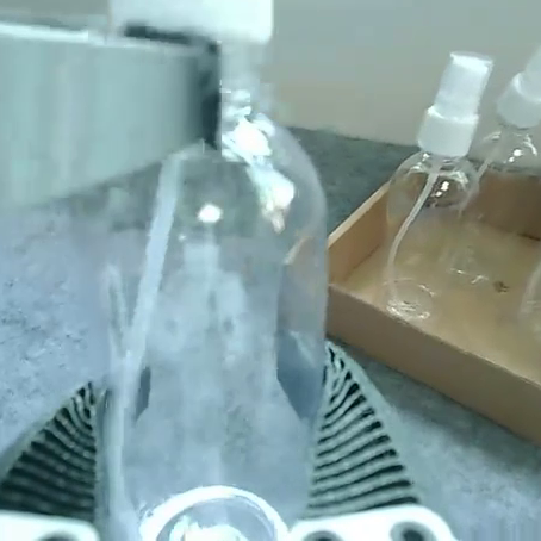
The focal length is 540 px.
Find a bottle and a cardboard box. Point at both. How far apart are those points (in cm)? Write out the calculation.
Bottle: pixel (434, 184), depth ≈ 26.1 cm
Cardboard box: pixel (479, 359), depth ≈ 23.9 cm
Offset across the image ≈ 8.2 cm
Depth offset = 26.1 − 23.9 = 2.2 cm
Straight-line distance = √(offset across the image² + depth offset²) = √(8.2² + 2.2²) = 8.5 cm
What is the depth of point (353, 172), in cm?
45.6
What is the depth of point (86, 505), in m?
0.119
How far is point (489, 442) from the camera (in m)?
0.252
